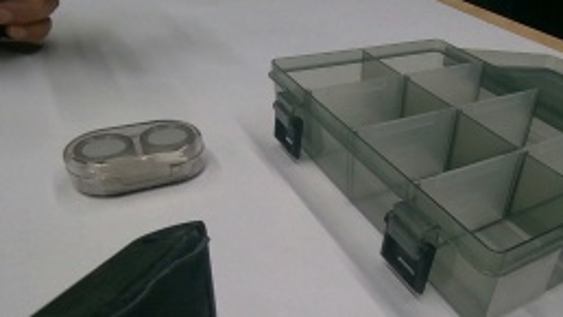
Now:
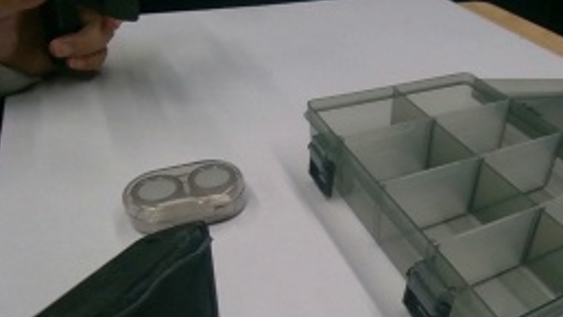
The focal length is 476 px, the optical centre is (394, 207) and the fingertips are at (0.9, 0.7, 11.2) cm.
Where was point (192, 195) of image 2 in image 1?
[144, 153]
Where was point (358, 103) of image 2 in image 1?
[327, 66]
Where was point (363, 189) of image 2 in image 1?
[334, 140]
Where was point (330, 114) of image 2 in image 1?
[297, 74]
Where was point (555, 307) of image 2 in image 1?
[548, 240]
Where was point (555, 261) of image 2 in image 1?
[539, 214]
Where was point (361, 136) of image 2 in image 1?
[330, 90]
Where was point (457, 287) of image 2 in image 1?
[441, 224]
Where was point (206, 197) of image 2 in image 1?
[159, 155]
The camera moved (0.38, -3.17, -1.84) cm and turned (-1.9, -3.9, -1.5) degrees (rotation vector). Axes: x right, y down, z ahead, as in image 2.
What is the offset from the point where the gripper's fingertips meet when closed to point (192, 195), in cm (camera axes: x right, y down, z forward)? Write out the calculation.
In image 1: (144, 153)
Lens distortion: small
With the camera's turn undone = (144, 153) rotated by (1.9, 3.9, 1.5) degrees = (185, 133)
Parallax in y = 133 − 195 = -62 px
Pixels from centre = 133 − 207 = -74 px
Depth = (focal length × move down − pixels from centre × move ahead) / parallax = (476 × (-3.17) − (-74) × (-1.84)) / (-62) = (-1508.92 − 136.16) / (-62) = -1645.08 / (-62) = 26.5 cm
Right of the camera = (x − centre x) × depth / focal length = (192 − 394) × 26.5 / 476 = -11.2 cm
Down from the camera = (y − centre y) × depth / focal length = (195 − 207) × 26.5 / 476 = -0.7 cm
From the fingertips = (right, down, depth) − fingertips = (-11.2, -0.7, 26.5) − (0.9, 0.7, 11.2) = (-12.1, -1.4, 15.3) cm
Between the fingers? no
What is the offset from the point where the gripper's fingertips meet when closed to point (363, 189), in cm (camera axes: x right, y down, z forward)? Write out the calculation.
In image 1: (334, 140)
Lens distortion: small
With the camera's turn undone = (334, 140) rotated by (1.9, 3.9, 1.5) degrees = (368, 123)
Parallax in y = 123 − 189 = -66 px
Pixels from centre = 123 − 207 = -84 px
Depth = (focal length × move down − pixels from centre × move ahead) / parallax = (476 × (-3.17) − (-84) × (-1.84)) / (-66) = (-1508.92 − 154.56) / (-66) = -1663.48 / (-66) = 25.2 cm
Right of the camera = (x − centre x) × depth / focal length = (363 − 394) × 25.2 / 476 = -1.6 cm
Down from the camera = (y − centre y) × depth / focal length = (189 − 207) × 25.2 / 476 = -1.0 cm
From the fingertips = (right, down, depth) − fingertips = (-1.6, -1.0, 25.2) − (0.9, 0.7, 11.2) = (-2.5, -1.7, 14.0) cm
Between the fingers? no
